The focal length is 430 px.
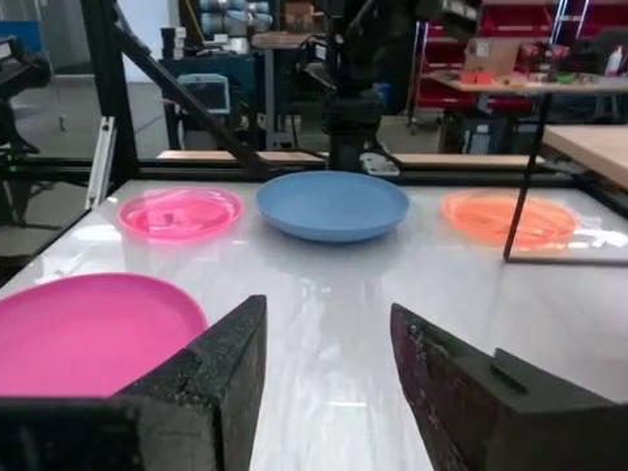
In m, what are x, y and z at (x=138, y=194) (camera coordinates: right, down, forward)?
(-0.254, -0.059, 0.594)

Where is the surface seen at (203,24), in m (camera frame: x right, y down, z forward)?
(-0.621, -1.184, 2.331)

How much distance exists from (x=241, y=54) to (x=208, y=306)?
2.27 m

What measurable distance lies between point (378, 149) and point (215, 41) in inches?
80.94

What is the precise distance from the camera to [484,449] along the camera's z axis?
6.5cm

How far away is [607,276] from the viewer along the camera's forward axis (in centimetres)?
44.8

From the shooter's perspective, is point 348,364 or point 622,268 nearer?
point 348,364

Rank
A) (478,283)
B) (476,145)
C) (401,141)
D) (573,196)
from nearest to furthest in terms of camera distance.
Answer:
1. (478,283)
2. (573,196)
3. (476,145)
4. (401,141)

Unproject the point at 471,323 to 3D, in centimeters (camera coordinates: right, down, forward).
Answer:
(13.3, 7.5, 37.1)

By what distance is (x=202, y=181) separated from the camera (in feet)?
2.14

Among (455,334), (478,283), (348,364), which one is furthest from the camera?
(478,283)

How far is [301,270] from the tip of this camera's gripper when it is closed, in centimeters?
33.0

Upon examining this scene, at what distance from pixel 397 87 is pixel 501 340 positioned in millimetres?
3679

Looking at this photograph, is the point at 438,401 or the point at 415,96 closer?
the point at 438,401

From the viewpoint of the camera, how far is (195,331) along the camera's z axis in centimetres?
31.6

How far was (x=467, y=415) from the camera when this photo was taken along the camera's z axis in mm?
70

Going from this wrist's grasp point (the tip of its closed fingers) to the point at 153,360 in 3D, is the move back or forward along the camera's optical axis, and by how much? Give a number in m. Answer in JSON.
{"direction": "forward", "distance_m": 0.193}

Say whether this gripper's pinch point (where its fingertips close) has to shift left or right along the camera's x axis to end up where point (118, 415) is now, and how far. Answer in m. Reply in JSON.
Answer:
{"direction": "left", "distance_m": 0.019}

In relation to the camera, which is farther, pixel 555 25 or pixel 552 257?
pixel 555 25

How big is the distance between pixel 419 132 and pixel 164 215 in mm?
3530

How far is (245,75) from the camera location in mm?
2390

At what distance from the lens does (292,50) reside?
2525 mm

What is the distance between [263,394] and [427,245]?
280mm

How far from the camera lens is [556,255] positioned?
476 mm

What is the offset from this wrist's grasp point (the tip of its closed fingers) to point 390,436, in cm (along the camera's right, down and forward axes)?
(4.5, 10.5, 15.5)

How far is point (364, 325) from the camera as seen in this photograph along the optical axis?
364 mm

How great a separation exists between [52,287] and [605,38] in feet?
12.28
